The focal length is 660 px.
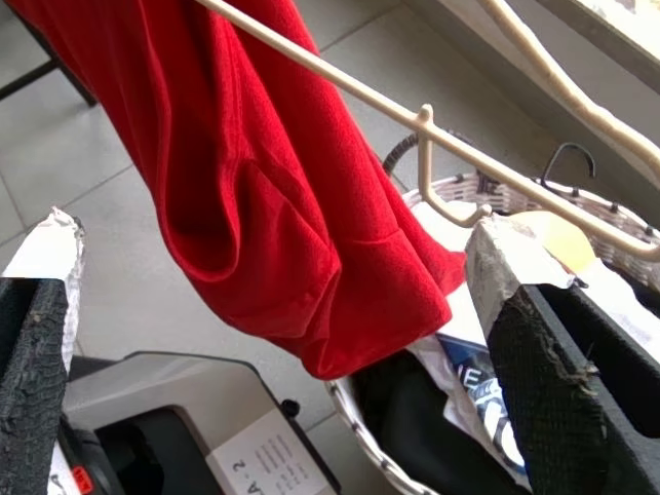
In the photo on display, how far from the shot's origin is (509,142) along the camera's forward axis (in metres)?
1.170

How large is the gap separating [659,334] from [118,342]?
2.602 ft

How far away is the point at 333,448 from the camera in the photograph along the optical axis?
95.9cm

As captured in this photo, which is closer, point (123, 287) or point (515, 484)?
point (515, 484)

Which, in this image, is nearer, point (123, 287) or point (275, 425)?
point (275, 425)

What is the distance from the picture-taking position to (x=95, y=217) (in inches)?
47.65

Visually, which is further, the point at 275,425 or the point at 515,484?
the point at 275,425

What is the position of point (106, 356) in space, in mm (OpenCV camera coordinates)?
(-378, 184, 1071)

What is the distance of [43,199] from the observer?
124.1 cm

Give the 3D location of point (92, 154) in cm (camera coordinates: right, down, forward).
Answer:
(-48.0, -19.0, 128.2)

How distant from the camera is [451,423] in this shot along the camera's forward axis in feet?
2.131

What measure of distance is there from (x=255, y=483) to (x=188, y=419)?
0.357 ft

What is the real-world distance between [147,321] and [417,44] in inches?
28.49

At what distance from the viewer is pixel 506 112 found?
1.200 metres

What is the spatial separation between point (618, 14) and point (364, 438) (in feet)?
2.103

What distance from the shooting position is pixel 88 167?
1.266 meters

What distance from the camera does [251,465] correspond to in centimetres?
71.5
